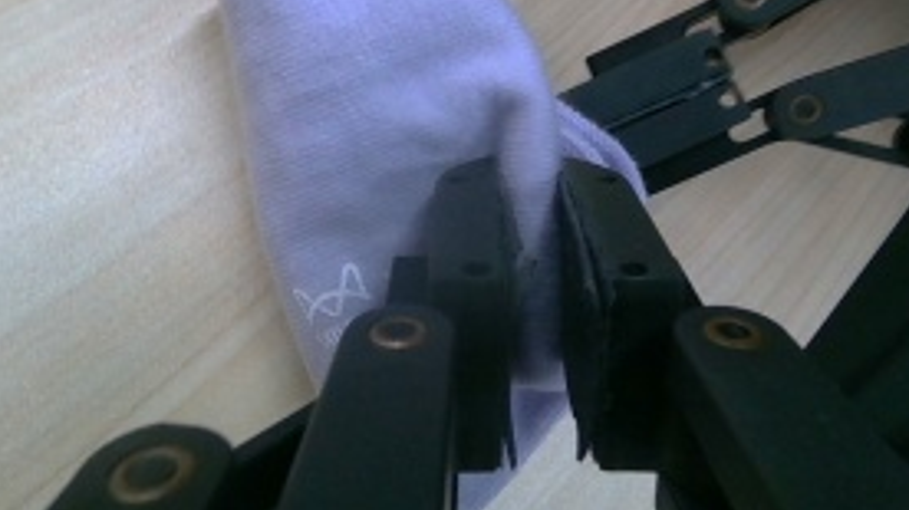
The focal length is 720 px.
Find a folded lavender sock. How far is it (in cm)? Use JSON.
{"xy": [370, 60], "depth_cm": 8.5}
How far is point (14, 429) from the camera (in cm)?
10.6
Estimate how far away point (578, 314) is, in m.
0.08
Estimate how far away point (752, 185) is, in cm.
16.8
